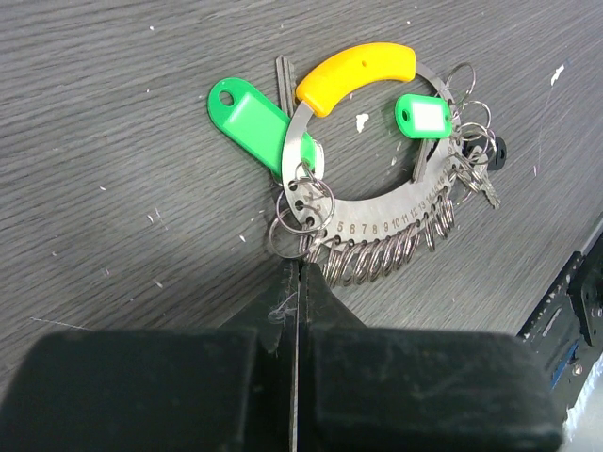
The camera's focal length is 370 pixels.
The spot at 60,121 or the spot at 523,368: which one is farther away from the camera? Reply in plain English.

I'd go with the spot at 60,121.

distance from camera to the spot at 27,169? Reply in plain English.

I'd estimate 0.102 metres.

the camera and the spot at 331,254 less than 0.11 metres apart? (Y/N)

N.

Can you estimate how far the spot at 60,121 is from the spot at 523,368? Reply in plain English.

0.124 metres or so.

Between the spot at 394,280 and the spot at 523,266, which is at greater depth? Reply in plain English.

That would be the spot at 523,266.

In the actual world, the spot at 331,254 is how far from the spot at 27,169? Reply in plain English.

Straight line: 0.110 metres.

